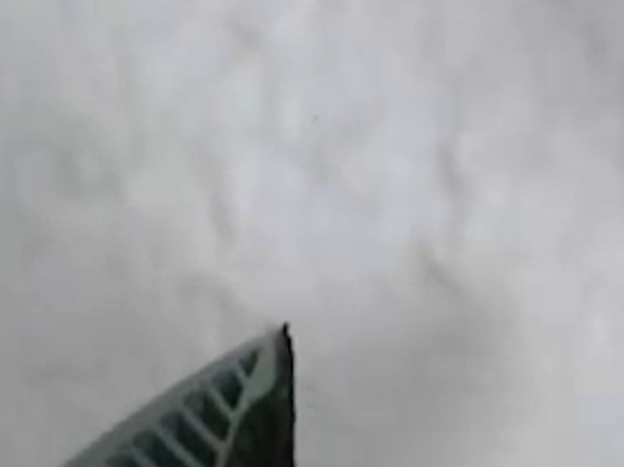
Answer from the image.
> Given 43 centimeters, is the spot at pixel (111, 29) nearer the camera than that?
Yes.
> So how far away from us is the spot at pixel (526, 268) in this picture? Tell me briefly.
Depth: 17.3 centimeters.
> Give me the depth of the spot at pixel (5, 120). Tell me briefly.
Looks like 21.5 centimeters.
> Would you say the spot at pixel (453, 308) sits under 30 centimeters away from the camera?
Yes.
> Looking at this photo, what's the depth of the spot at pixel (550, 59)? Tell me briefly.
Looks like 17.9 centimeters.
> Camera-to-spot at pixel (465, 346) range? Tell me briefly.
Somewhere near 17.4 centimeters.
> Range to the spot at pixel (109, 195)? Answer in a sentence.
It's 20.3 centimeters away.
